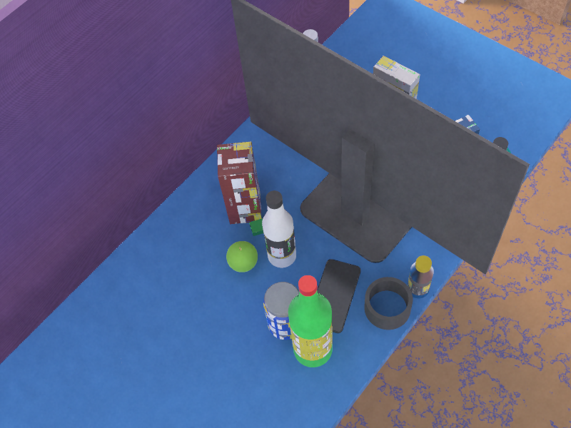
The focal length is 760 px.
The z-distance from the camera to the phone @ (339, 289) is 1.52 metres.
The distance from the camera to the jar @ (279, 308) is 1.38 metres.
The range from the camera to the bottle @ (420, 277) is 1.44 metres.
